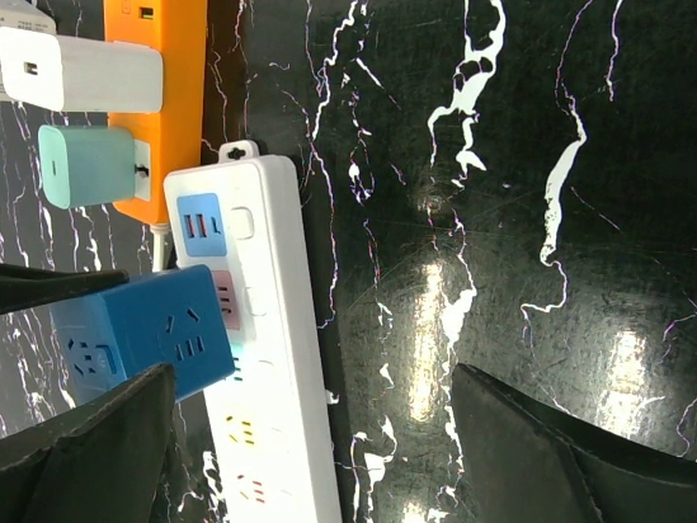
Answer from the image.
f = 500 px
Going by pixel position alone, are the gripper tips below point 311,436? no
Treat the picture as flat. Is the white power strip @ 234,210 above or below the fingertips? above
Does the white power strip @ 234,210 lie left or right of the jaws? left
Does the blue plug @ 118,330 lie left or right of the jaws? left
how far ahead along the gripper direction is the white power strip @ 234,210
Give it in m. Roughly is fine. approximately 0.12 m
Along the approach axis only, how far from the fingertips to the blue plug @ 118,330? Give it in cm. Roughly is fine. approximately 5 cm
